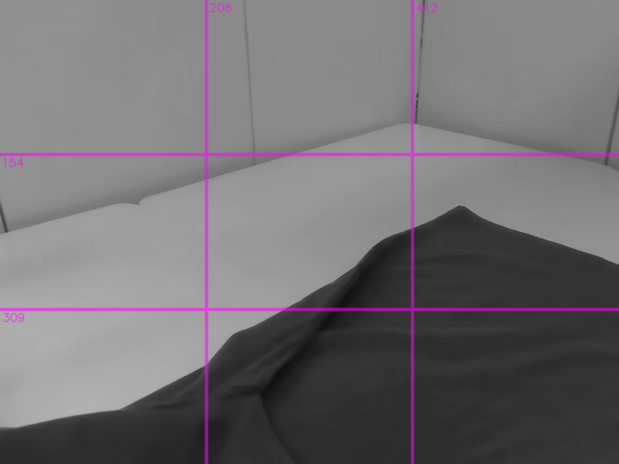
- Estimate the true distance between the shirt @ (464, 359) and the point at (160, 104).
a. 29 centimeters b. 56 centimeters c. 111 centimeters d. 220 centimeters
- b
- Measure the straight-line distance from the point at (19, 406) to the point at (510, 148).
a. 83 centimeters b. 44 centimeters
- a
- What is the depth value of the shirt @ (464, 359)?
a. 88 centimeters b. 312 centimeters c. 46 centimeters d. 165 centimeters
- c
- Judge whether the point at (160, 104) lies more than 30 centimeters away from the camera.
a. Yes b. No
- a
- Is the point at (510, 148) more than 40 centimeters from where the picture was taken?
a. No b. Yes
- b
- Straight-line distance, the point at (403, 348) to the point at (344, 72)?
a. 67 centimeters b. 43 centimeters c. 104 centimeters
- a
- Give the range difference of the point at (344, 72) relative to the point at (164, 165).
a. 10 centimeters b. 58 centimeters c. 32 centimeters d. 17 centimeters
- d
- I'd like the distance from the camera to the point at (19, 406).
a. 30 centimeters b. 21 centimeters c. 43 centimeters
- c
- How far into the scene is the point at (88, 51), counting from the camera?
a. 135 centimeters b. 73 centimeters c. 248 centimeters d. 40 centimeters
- b
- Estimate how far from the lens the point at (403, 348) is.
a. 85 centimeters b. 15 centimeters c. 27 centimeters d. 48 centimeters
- d
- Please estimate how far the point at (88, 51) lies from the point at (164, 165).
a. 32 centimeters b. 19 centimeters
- b
